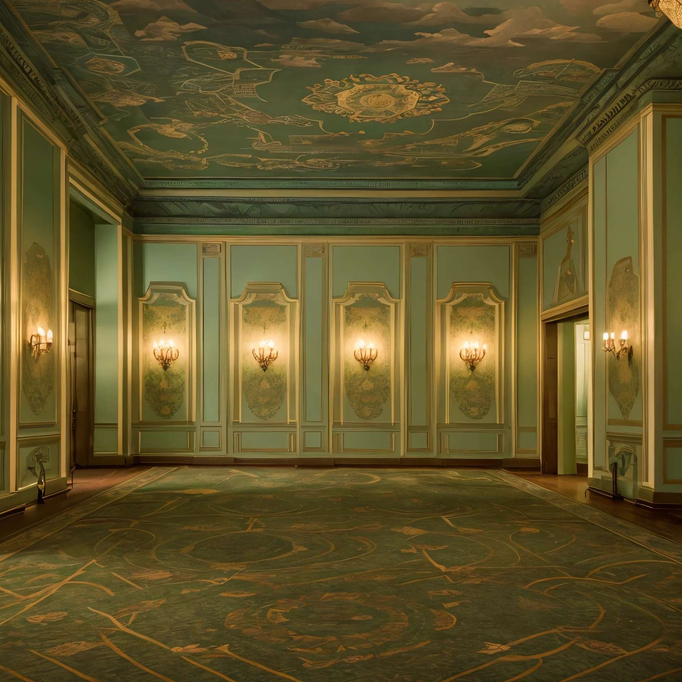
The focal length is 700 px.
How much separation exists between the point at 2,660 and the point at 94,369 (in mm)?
8079

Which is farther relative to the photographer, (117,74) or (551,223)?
(551,223)

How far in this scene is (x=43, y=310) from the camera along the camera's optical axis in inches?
284

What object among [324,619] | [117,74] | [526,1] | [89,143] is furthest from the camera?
[89,143]

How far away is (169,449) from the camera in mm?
11061

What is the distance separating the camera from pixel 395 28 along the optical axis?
5983mm

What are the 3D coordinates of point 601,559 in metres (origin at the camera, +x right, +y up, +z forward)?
(1.70, -1.43, 4.56)

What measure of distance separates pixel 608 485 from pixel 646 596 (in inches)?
154

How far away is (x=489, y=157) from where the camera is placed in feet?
30.7

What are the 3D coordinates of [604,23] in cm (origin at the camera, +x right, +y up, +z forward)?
(222, 267, 585)

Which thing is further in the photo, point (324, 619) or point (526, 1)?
point (526, 1)

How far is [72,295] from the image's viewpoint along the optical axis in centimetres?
968

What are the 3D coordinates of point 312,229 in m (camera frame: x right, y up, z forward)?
(-0.46, 1.79, 11.30)

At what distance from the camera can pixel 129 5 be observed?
5.65 meters

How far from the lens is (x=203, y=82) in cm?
710

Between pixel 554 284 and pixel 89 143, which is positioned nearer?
pixel 89 143

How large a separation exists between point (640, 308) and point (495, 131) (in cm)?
289

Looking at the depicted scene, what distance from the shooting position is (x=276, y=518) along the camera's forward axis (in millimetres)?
6168

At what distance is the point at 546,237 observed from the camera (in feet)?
35.3

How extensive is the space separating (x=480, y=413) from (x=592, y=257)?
11.9 feet

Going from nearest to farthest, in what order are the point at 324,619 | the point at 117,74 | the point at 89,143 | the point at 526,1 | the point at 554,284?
1. the point at 324,619
2. the point at 526,1
3. the point at 117,74
4. the point at 89,143
5. the point at 554,284

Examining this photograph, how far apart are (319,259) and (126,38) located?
5.44m

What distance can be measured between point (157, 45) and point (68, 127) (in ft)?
6.75
